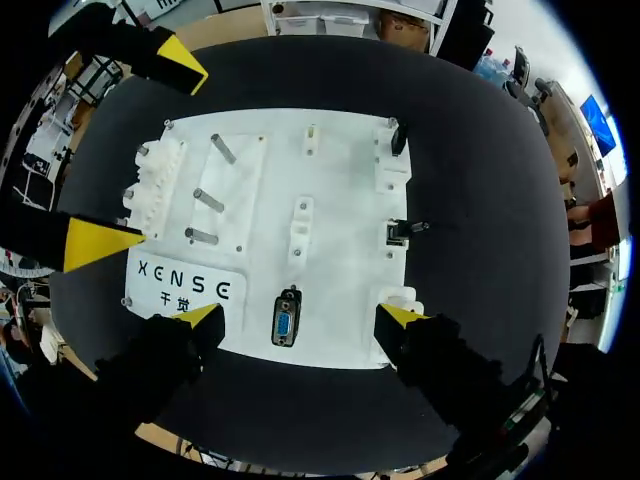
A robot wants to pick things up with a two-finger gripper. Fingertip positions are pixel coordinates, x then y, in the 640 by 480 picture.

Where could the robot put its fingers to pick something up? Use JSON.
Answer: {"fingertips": [[265, 311], [313, 318]]}

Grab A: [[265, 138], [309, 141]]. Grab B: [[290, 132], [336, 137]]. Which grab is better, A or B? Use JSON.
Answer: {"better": "B", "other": "finger_hits_object"}

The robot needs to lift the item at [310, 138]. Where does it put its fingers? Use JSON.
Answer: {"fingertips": [[293, 140], [329, 142]]}

